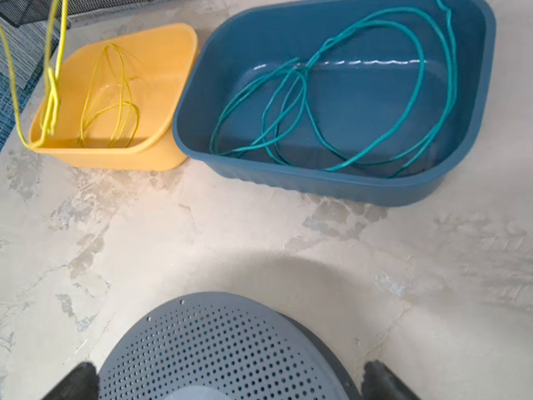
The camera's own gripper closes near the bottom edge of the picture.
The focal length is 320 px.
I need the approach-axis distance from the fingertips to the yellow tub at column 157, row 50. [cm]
39.2 centimeters from the fingertips.
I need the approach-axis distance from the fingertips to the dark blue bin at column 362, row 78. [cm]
26.7 centimeters from the fingertips.
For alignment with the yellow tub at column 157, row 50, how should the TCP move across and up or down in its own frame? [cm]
To line the gripper up with the yellow tub at column 157, row 50 in its own frame, it should move 8.9 centimeters to the left and 6.7 centimeters up.
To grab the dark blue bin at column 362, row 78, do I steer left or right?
That's right.
